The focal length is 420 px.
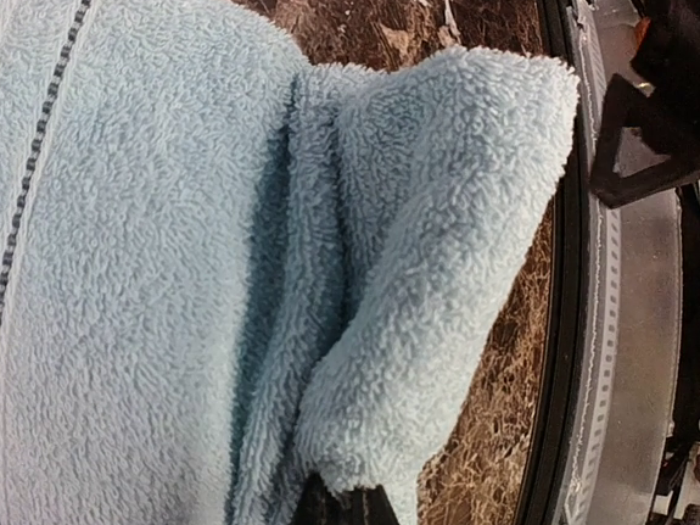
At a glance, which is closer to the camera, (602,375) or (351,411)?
(351,411)

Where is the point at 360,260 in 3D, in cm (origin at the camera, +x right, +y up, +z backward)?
(0.2, 0.1, -9.4)

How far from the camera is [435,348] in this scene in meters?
0.076

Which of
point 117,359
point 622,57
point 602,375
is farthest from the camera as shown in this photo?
point 622,57

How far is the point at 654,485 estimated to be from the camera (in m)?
0.447

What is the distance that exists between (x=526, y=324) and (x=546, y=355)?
1.14 inches

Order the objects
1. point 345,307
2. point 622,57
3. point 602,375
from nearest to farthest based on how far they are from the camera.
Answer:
point 345,307 → point 602,375 → point 622,57

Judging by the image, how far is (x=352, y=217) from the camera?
95 millimetres

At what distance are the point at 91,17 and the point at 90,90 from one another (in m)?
0.018

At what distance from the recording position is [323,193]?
9.7cm

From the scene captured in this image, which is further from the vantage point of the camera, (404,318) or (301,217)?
(301,217)

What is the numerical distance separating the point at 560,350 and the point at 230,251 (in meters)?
0.195

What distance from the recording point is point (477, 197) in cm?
7.3

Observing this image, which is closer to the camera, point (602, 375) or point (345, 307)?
point (345, 307)

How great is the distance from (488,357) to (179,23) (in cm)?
16.2

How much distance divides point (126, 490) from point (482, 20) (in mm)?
242

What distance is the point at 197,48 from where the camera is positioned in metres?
0.087

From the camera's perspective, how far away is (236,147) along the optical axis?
0.095m

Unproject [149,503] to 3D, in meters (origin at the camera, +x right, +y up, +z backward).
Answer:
(-0.044, -0.053, -0.073)

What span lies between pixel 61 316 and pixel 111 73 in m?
0.053

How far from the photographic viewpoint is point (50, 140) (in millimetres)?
68

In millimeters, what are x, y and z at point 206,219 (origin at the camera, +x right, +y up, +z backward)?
(-32, 10, -90)

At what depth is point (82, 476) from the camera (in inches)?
2.58
